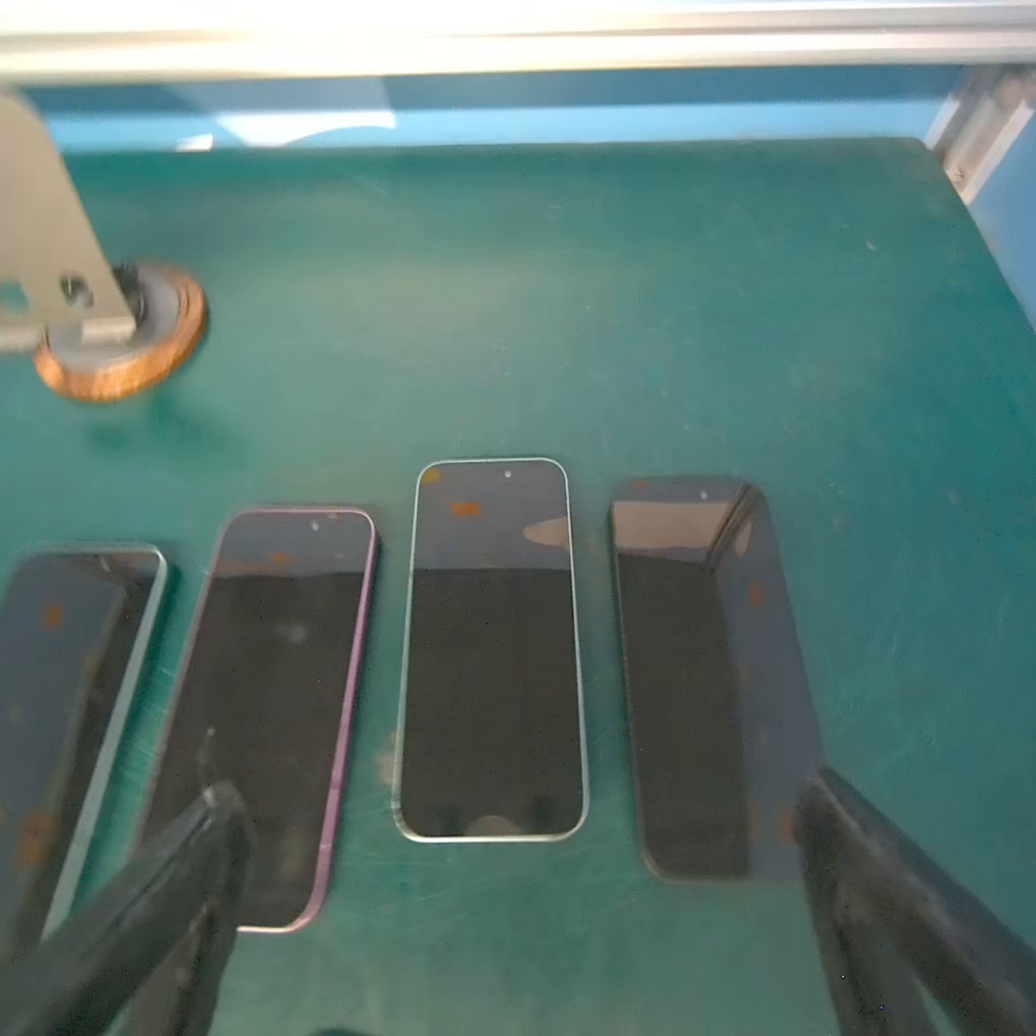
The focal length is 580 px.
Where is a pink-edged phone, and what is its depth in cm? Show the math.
Location: (274, 656)
Endpoints: (174, 699), (350, 727)
Apparent size = sqrt((350 - 174)^2 + (727 - 699)^2) = 178 px
Physical size ≈ 7.3 cm
Depth = focal length * physical size / apparent size = 580 * 7.3 / 178 = 23.8 cm
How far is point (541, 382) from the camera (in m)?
0.313
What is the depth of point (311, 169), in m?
0.410
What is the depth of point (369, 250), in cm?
36.6
